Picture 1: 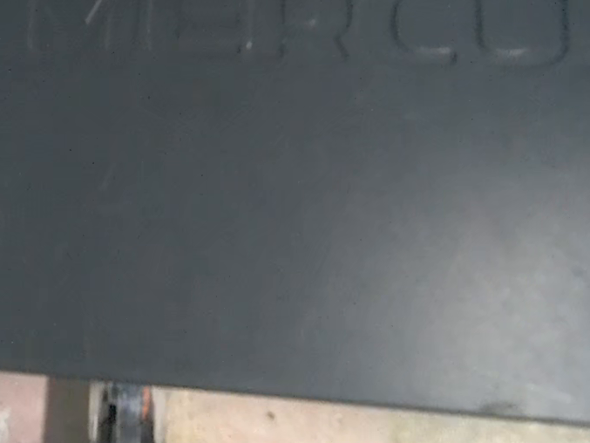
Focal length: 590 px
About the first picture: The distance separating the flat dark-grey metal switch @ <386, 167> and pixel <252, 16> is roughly 3.2 centimeters.
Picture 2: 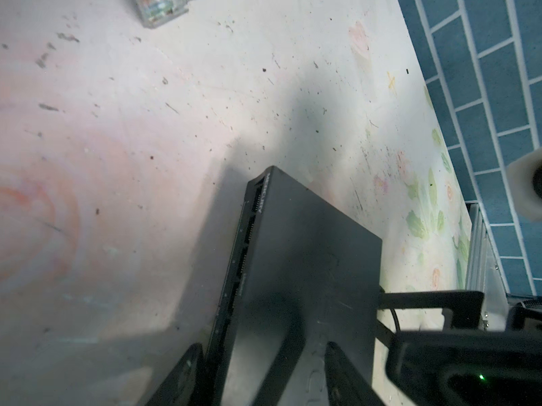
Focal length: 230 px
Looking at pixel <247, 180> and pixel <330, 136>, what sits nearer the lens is pixel <247, 180>.
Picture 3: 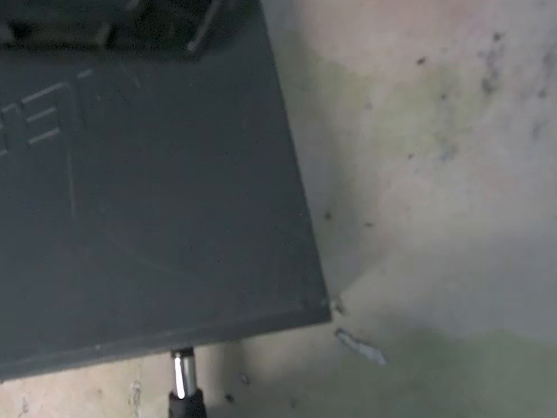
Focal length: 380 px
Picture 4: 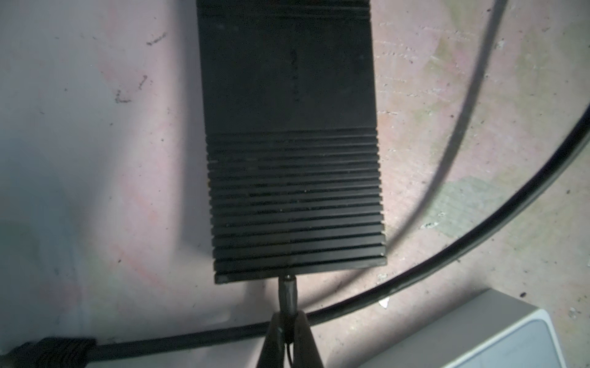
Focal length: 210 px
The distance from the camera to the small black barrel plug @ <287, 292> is 8.5 centimeters.
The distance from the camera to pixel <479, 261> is 12.1 centimeters.
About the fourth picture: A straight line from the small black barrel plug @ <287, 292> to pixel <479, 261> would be 11.9 centimeters long.
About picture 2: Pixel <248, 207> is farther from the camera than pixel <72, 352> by 4.4 centimeters.
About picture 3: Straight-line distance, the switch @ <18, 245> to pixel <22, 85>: 3.5 centimeters.
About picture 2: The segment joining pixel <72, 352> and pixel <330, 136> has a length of 18.3 centimeters.
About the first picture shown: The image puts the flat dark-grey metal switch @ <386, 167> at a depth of 10.0 centimeters.
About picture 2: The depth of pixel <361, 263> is 13.6 centimeters.
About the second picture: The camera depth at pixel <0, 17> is 7.3 centimeters.
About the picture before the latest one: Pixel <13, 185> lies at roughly 7.7 centimeters from the camera.
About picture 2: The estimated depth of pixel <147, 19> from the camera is 10.1 centimeters.
